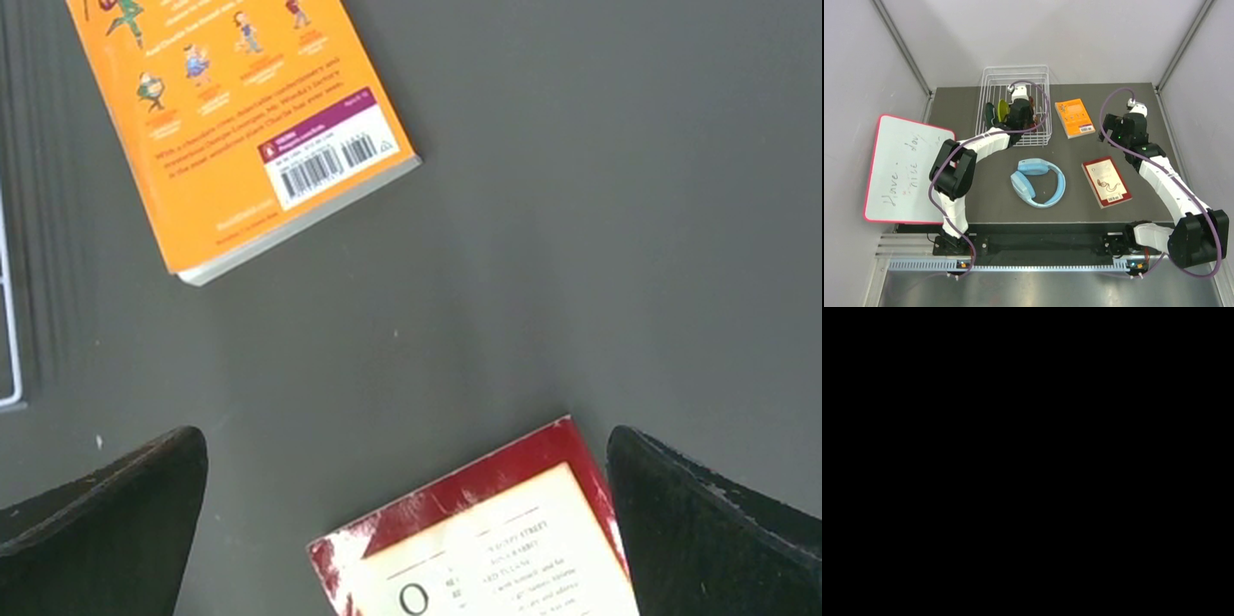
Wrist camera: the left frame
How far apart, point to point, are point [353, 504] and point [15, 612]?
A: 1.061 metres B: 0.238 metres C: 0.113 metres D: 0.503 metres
B
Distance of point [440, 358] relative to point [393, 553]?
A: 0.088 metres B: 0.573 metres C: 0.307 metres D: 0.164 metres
A
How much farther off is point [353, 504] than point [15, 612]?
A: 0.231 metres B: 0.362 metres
A
